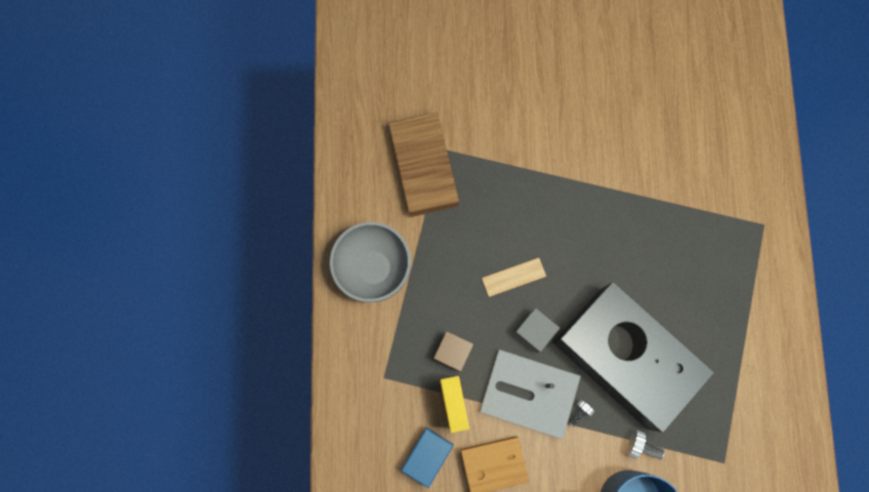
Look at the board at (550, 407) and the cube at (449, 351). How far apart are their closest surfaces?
3 cm.
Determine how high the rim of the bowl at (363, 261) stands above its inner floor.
4 cm.
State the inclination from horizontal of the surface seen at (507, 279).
0°.
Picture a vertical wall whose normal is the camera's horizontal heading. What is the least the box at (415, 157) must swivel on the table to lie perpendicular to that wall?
12°.
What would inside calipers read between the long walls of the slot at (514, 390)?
1 cm.
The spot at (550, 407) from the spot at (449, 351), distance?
13 cm.
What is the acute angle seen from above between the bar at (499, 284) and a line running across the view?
20°.
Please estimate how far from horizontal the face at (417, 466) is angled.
0°.
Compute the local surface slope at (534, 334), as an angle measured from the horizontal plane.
0°.
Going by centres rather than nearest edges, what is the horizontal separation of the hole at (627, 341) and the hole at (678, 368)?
6 cm.
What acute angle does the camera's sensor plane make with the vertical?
79°.
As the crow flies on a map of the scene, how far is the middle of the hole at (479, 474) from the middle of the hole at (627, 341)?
21 cm.
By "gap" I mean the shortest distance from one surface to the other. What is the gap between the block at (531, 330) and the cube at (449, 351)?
5 cm.
